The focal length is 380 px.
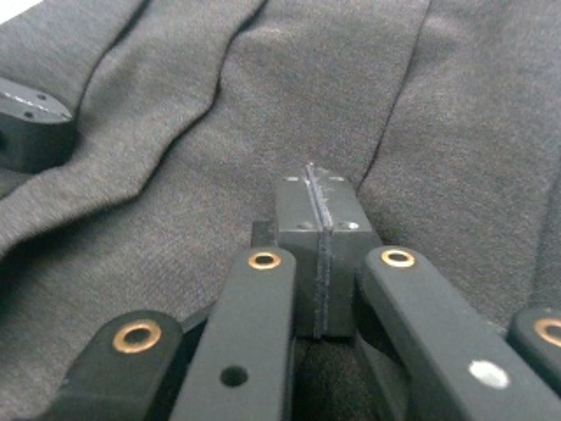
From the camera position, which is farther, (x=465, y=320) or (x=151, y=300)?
(x=151, y=300)

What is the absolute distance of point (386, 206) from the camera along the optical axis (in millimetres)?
111

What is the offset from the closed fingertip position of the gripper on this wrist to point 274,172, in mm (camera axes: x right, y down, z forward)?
(-11, -19, 15)

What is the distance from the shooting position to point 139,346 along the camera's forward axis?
5.5cm

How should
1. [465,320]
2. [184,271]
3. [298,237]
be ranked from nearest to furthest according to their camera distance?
1. [465,320]
2. [298,237]
3. [184,271]

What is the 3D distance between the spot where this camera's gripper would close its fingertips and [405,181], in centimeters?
3.5

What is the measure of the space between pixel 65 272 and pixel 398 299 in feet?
0.33

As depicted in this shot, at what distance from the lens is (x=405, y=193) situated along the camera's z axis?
115 mm

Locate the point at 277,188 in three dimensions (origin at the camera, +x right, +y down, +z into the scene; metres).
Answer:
(-0.001, -0.006, 0.105)

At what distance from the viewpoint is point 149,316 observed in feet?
0.20

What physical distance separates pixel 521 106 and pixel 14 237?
0.17 meters

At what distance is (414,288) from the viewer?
0.06m

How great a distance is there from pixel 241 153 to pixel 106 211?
0.05 metres

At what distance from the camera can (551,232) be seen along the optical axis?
114mm

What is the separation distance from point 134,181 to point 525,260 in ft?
0.40

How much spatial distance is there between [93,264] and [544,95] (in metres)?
0.16

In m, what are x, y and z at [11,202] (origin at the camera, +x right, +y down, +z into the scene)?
(-0.089, -0.003, 0.125)

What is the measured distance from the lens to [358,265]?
3.23 inches

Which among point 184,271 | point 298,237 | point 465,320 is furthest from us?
point 184,271

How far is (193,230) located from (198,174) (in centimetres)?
2.4

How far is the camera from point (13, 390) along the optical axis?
0.10 meters

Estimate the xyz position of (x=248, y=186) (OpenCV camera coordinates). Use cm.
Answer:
(-1.1, -0.8, 12.6)

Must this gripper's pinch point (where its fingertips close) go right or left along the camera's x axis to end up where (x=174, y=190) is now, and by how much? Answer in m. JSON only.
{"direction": "left", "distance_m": 0.045}

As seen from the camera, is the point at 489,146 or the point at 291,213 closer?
the point at 291,213

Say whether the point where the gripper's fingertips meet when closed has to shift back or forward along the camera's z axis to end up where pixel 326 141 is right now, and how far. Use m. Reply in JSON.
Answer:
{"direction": "forward", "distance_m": 0.036}

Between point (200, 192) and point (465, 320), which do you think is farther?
point (200, 192)

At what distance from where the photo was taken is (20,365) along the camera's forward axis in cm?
10.3
